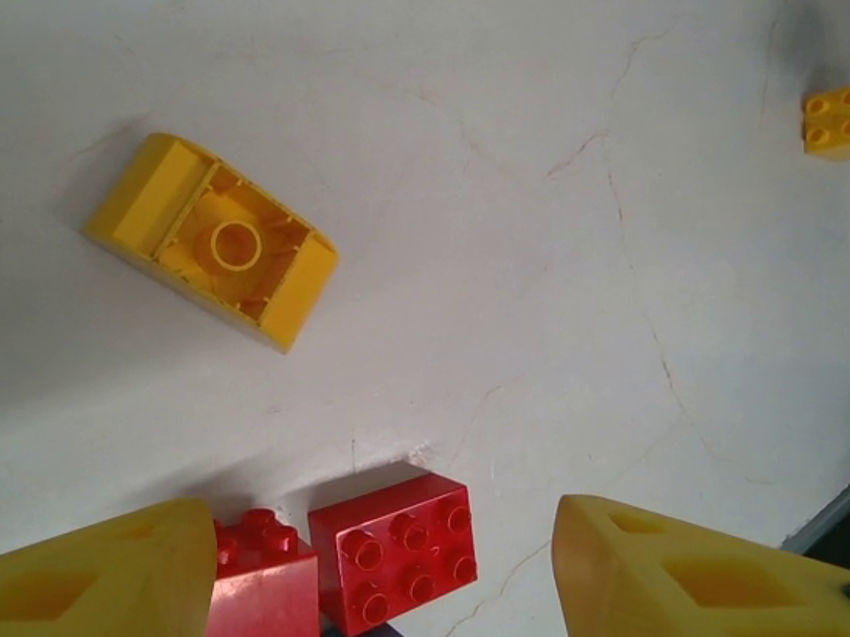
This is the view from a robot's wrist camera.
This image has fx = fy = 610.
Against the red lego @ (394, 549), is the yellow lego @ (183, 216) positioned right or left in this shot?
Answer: left
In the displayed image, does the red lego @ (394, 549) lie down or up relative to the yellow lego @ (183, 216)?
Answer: down
